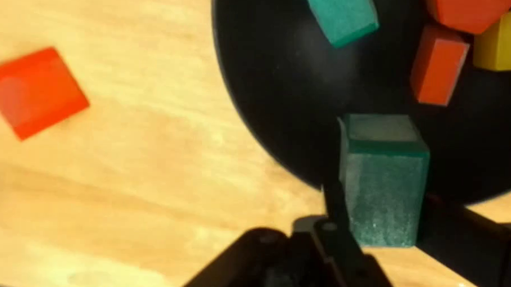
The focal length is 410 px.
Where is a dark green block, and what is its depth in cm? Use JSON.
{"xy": [384, 195], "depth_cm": 15.1}
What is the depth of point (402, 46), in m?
0.225
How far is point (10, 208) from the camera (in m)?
0.320
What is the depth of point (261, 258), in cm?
10.8
